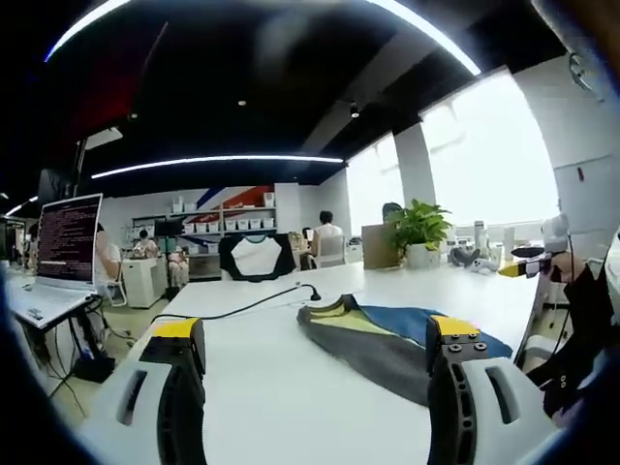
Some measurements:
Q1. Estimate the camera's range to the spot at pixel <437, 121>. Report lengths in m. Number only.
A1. 2.249

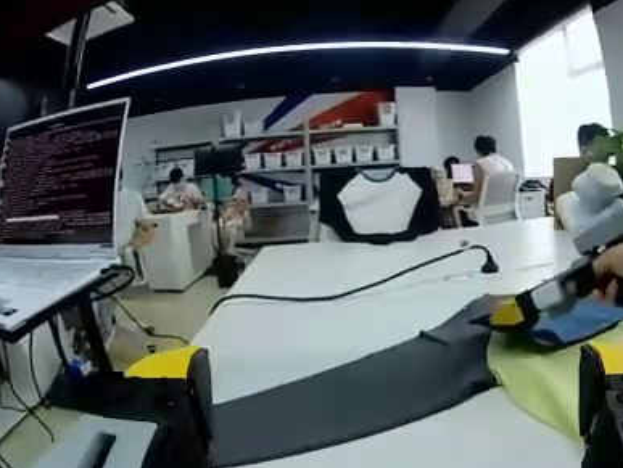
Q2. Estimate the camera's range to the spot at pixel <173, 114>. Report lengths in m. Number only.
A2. 5.391

